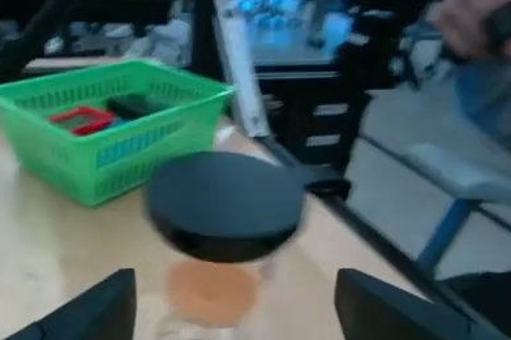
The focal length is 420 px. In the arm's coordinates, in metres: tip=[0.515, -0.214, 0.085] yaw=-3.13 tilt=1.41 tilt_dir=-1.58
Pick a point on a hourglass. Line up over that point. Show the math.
Hourglass: at (218, 289)
Going straight down, the gripper lands at: (234, 282)
Gap right in the picture ~ -0.003 m
Gap up in the picture ~ 0.009 m
Picture right, in the arm's axes = (cos(yaw), sin(yaw)) = (cos(-3.13), sin(-3.13)) = (-1.000, -0.012)
Picture up, in the arm's axes = (-sin(yaw), cos(yaw)) = (0.012, -1.000)
Move = gap right * picture right + gap up * picture up = -0.003 * (-1.000, -0.012) + 0.009 * (0.012, -1.000) = (0.003, -0.009) m
Goal = tip + move = (0.515, -0.214) + (0.003, -0.009) = (0.518, -0.223) m
Length of the move = sqrt(0.003**2 + (-0.009)**2) = 0.009 m
Lined up before the move (within 0.02 m)? 0.009 < 0.02, so yes
